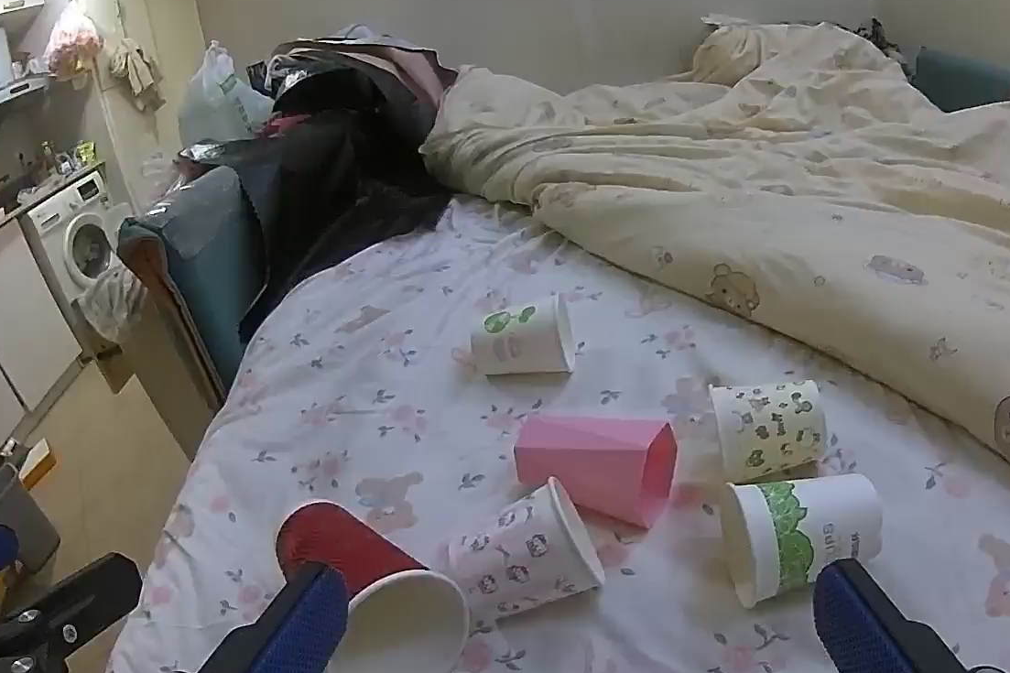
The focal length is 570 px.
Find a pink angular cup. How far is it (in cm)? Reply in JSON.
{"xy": [595, 464], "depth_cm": 33.8}
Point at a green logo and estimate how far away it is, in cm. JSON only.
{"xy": [498, 322], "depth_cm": 46.9}
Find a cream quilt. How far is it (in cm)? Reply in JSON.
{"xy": [971, 234], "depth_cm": 46.7}
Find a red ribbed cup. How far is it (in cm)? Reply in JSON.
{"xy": [366, 602], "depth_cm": 24.9}
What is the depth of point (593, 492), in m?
0.343
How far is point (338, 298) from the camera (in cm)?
63.0
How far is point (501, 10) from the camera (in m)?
1.253
